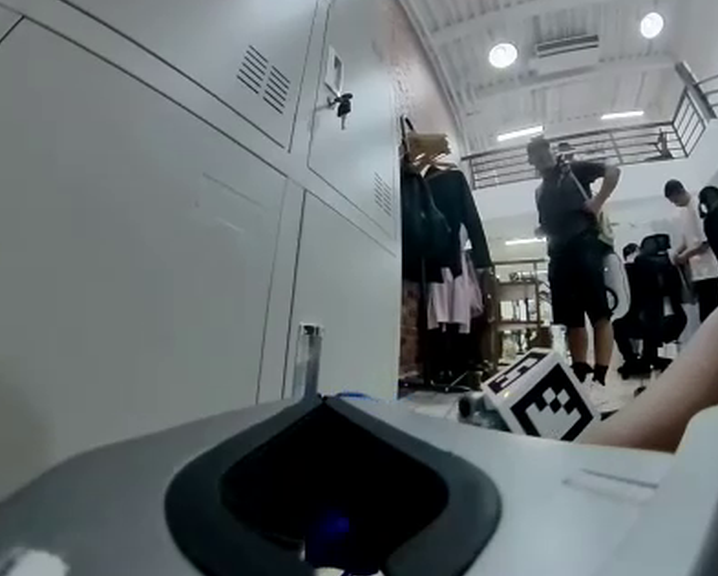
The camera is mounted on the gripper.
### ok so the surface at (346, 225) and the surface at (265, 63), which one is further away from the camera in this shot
surface at (346, 225)

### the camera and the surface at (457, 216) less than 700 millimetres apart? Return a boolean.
false

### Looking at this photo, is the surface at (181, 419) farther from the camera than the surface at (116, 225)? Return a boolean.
true

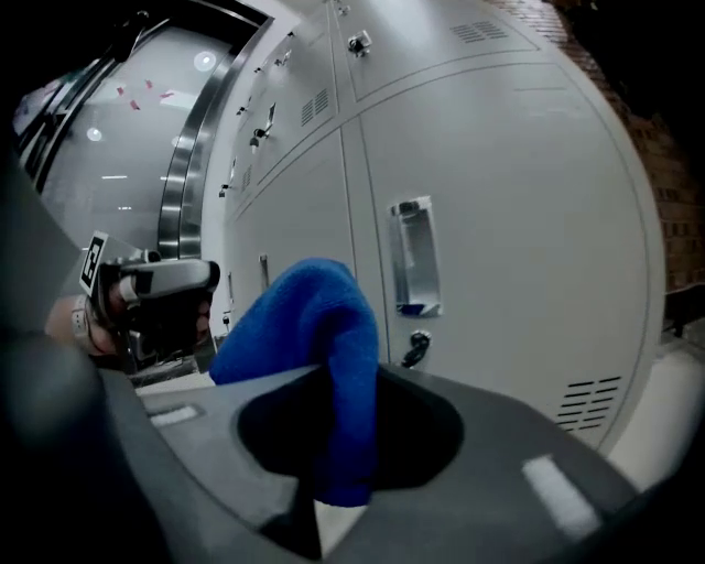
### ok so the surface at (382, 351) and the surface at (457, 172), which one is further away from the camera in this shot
surface at (382, 351)

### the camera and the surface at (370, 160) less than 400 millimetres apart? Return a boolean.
true

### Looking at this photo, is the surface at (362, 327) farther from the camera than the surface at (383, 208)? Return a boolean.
false

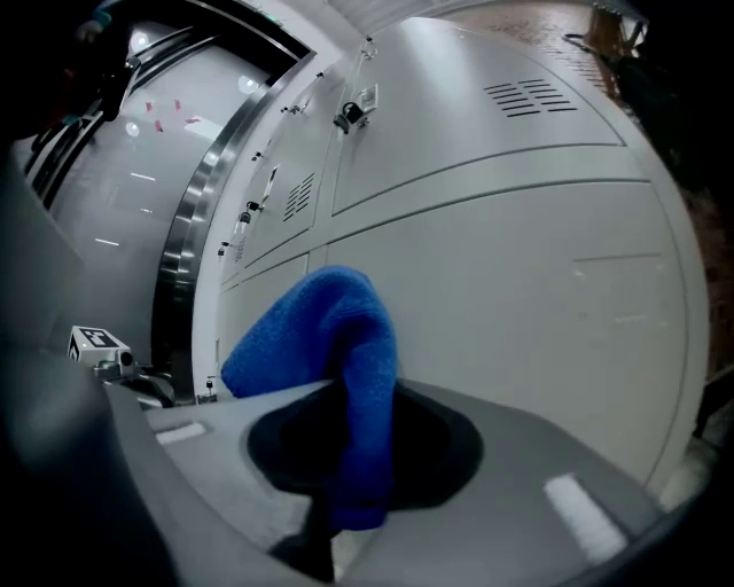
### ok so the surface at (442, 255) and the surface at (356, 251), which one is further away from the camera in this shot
surface at (356, 251)

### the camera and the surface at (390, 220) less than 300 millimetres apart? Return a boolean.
true

